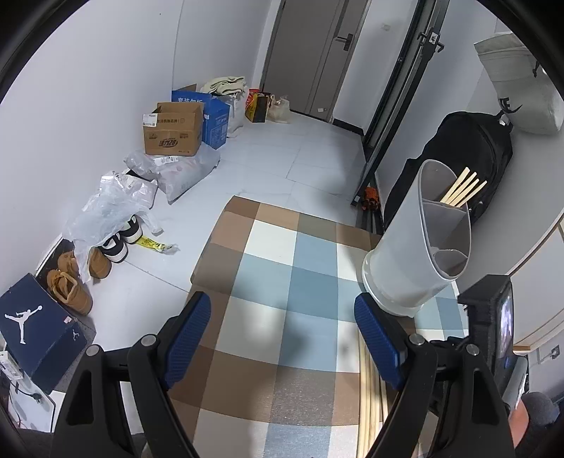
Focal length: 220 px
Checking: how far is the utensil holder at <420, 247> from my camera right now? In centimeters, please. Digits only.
18.3
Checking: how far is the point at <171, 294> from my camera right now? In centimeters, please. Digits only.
61.9
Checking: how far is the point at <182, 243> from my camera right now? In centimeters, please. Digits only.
75.1
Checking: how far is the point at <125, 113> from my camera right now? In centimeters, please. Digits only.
63.5
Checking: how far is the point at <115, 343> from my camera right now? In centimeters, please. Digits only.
45.6
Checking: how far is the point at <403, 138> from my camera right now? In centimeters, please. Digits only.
97.9
